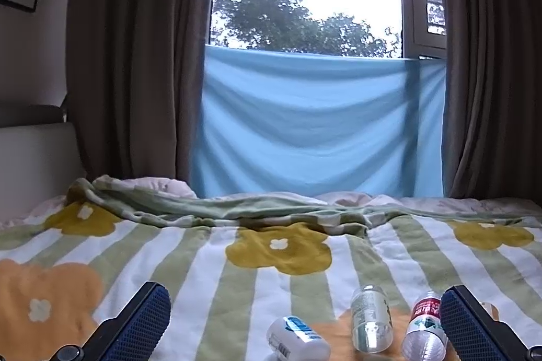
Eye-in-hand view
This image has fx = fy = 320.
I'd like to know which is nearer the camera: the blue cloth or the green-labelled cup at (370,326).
The green-labelled cup
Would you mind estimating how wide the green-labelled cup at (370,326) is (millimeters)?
~59 millimetres
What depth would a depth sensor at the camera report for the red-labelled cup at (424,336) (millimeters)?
~392 millimetres
